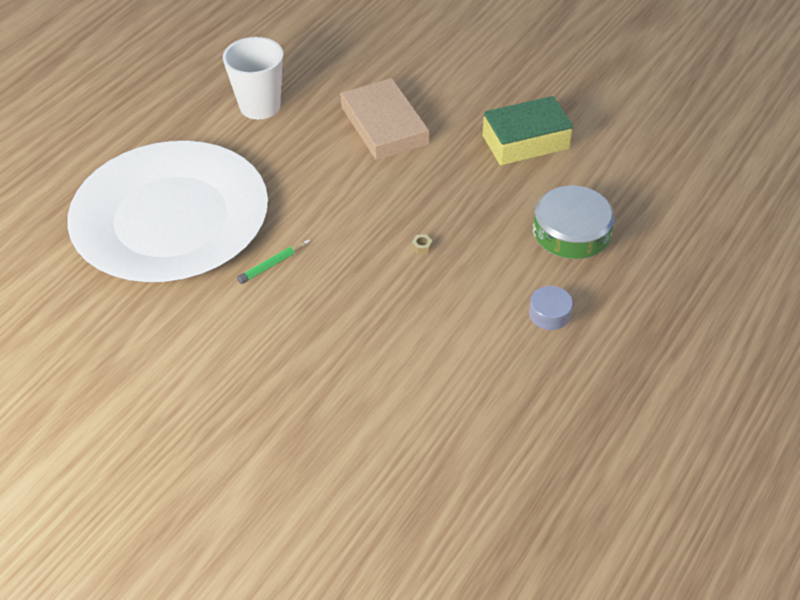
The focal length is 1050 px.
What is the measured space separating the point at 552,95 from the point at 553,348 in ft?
1.298

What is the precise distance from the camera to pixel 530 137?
1.205m

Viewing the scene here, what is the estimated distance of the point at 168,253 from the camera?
3.726 feet

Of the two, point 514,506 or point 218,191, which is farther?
point 218,191

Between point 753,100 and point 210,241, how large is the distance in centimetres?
68.3

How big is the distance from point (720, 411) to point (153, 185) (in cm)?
66.4

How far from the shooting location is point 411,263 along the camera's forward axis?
44.42 inches

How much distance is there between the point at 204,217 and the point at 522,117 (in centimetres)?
38.2

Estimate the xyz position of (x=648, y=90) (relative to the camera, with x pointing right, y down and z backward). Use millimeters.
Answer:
(309, -261, -1310)

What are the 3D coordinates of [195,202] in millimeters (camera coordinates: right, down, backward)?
(-230, -110, -1186)

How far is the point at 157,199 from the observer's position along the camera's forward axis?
1189 mm

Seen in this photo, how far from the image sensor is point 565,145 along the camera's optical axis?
123.4cm

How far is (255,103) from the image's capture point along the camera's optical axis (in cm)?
125.9

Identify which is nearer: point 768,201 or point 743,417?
point 743,417

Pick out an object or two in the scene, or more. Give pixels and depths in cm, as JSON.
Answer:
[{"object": "nut", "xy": [422, 240], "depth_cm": 114.4}, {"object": "plate", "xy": [167, 211], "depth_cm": 117.7}]

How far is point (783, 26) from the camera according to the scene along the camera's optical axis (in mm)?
1393

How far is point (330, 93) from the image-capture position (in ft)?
4.307

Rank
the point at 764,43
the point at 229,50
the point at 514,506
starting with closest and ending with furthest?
the point at 514,506 → the point at 229,50 → the point at 764,43
